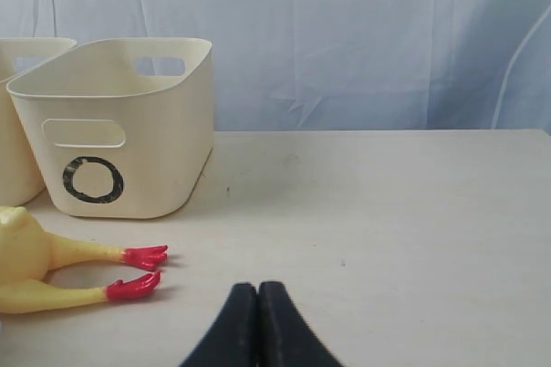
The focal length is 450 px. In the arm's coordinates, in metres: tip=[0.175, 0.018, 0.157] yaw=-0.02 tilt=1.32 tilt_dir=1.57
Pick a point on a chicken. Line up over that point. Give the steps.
Chicken: at (13, 254)
Where the gripper would land: below the image
Error right in the image ≈ -0.198 m
Error up in the image ≈ 0.191 m
Image right, in the arm's axes = (cos(yaw), sin(yaw)) = (cos(-0.02), sin(-0.02)) = (1.000, -0.020)
Image up, in the arm's axes = (-sin(yaw), cos(yaw)) = (0.020, 1.000)
Move = error right × image right + error up × image up = -0.198 × (1.000, -0.020) + 0.191 × (0.020, 1.000) = (-0.194, 0.195) m
New position = tip + move = (0.175, 0.018) + (-0.194, 0.195) = (-0.019, 0.213) m
Length of the move = √((-0.194)² + 0.195²) = 0.275 m
Lined up before moving (within 0.02 m)? 0.275 ≥ 0.02, so no
